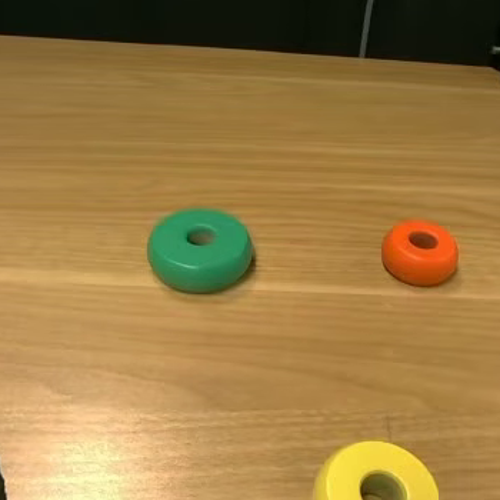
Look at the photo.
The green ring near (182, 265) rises 2.1 cm from the table.
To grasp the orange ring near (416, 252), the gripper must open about 4.2 cm.
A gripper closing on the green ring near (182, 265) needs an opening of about 5.7 cm.
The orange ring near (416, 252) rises 2.0 cm from the table.
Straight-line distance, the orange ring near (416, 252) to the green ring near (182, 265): 13.0 cm.
